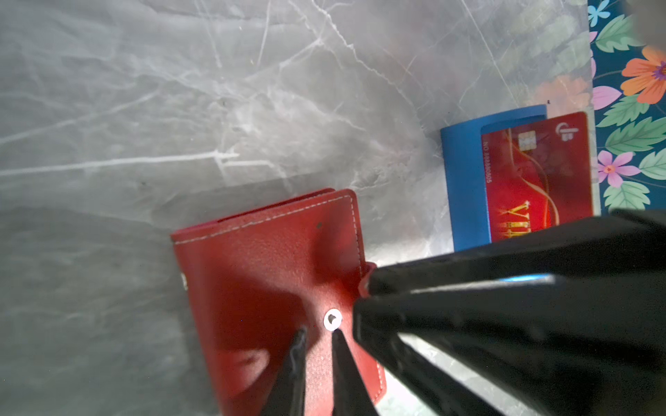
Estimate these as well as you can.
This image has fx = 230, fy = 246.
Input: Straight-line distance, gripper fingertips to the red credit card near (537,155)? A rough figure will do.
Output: 7 inches
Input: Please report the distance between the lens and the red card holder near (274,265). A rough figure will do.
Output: 4 inches
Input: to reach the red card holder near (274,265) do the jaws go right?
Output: No
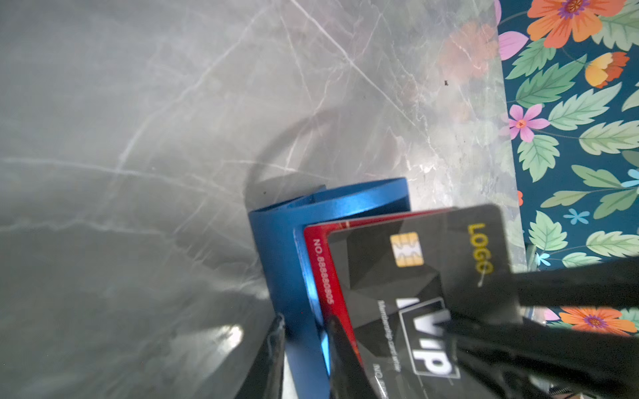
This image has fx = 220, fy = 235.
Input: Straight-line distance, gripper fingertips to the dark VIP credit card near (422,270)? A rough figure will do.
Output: 2 inches
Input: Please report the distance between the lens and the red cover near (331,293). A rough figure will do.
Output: 3 inches
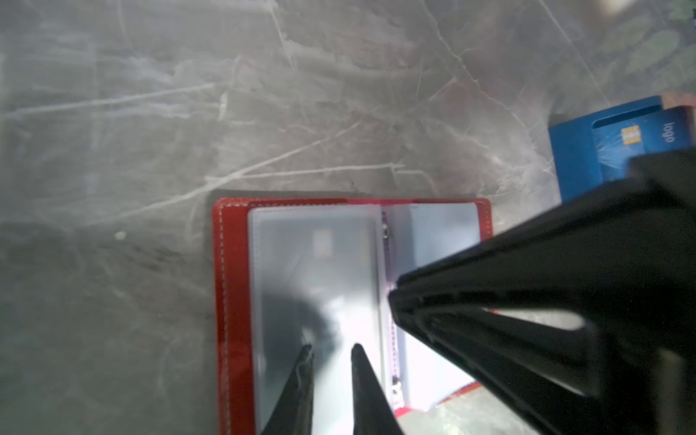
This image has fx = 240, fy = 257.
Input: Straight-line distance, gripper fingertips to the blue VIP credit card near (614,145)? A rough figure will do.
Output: 9 inches
